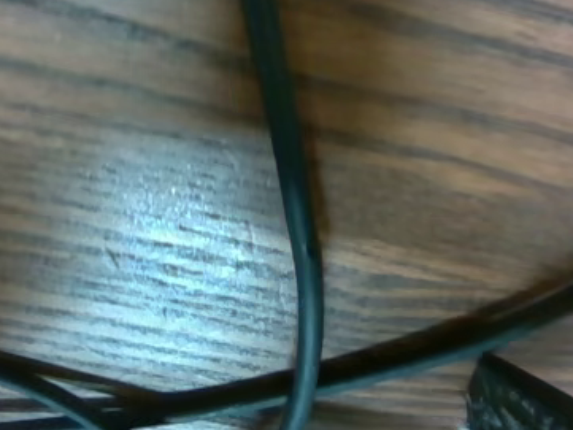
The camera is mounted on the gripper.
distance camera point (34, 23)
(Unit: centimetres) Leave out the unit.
6.1
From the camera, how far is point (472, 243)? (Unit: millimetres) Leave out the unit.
83
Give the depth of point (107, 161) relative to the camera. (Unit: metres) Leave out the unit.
0.072
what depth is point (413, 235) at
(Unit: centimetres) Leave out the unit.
8.2
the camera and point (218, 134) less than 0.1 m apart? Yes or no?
yes
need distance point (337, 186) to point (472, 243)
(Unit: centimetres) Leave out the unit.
2.4
